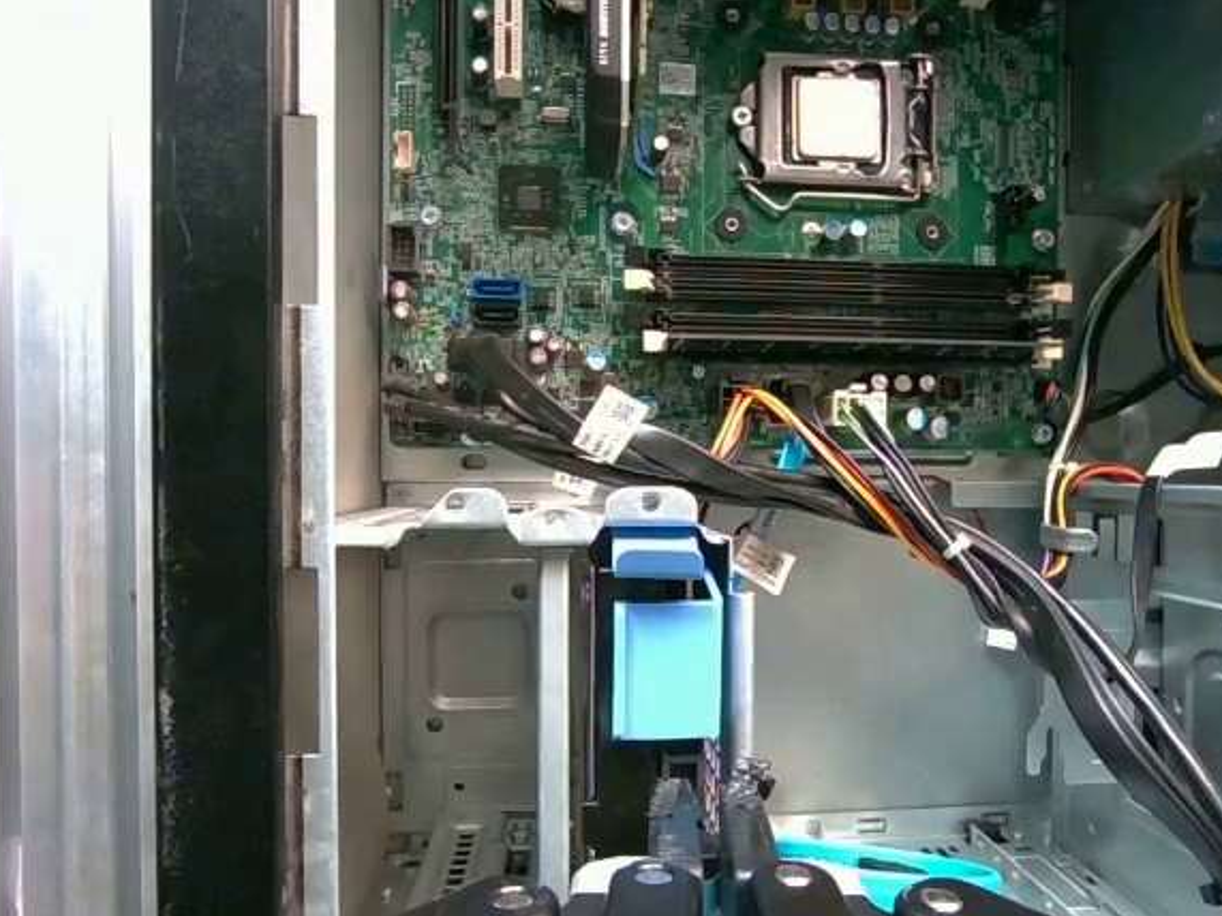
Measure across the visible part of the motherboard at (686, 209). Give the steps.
Real size ≈ 24.3 cm
Endpoints: (388, 209), (1058, 209)
Size in pixels = 1058 − 388 = 670 px
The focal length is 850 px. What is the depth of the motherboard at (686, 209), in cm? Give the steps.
Distance from the camera = focal length × real size ÷ size in pixels = 850 × 24.3 ÷ 670 = 30.8 cm
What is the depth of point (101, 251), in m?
0.292
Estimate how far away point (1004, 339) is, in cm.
30.3
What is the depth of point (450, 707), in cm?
30.6
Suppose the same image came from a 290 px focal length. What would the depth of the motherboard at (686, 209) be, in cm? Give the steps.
Distance from the camera = focal length × real size ÷ size in pixels = 290 × 24.3 ÷ 670 = 10.5 cm
